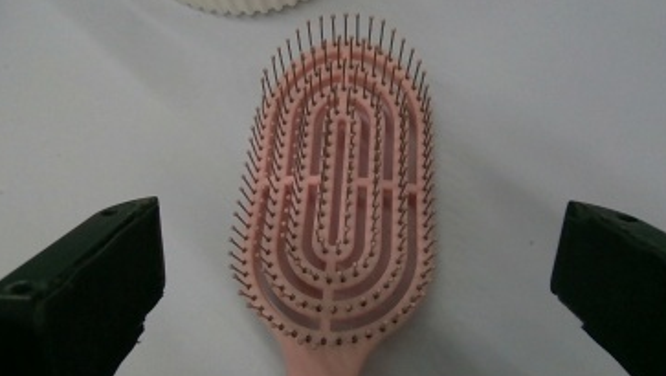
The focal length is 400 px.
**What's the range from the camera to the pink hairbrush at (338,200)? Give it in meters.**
Around 0.150 m

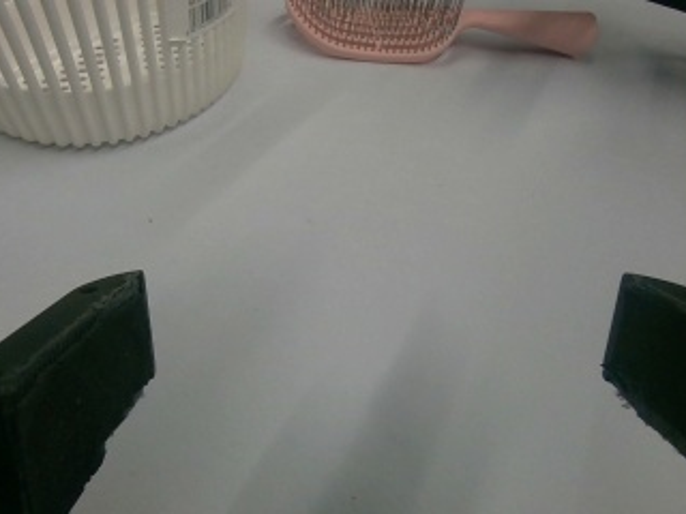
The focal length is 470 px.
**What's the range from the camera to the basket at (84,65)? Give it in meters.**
Around 0.181 m

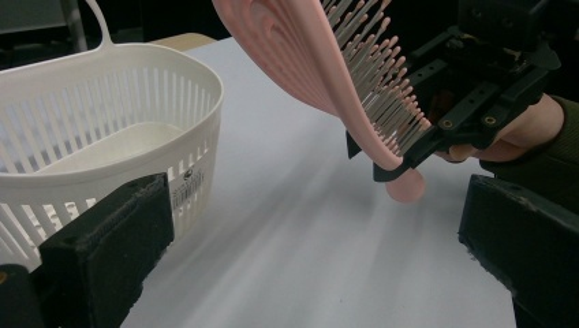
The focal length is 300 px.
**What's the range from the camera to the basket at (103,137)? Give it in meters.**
Around 0.242 m

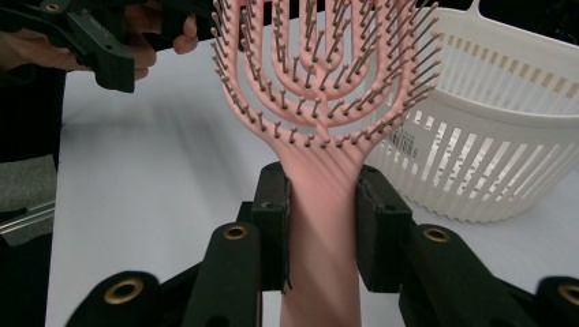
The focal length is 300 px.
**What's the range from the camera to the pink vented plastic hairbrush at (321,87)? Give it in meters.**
Around 0.079 m

